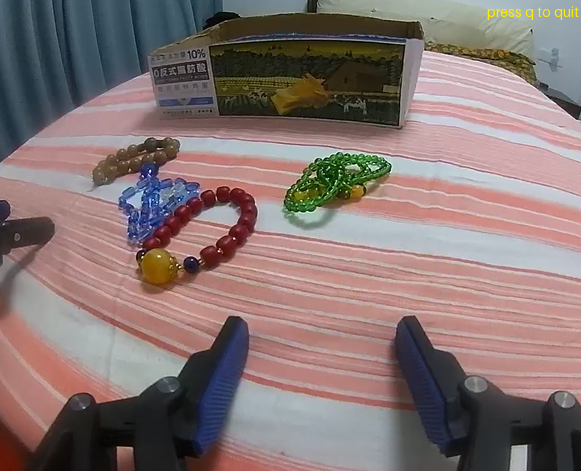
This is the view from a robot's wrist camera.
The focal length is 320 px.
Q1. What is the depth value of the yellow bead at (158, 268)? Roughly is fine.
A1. 140 mm

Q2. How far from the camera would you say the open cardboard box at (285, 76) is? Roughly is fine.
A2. 267 mm

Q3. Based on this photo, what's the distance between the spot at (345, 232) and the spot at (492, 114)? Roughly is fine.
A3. 286 mm

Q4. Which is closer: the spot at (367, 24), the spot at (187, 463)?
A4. The spot at (187, 463)

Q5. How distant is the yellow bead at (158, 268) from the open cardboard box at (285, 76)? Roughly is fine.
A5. 211 mm

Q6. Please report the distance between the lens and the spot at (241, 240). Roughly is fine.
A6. 162 mm

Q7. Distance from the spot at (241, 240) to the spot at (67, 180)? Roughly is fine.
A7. 214 mm

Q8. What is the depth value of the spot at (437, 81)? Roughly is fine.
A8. 406 mm

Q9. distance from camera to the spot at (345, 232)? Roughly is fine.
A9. 166 mm

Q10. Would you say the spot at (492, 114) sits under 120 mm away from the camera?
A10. No

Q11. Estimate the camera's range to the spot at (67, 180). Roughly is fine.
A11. 247 mm

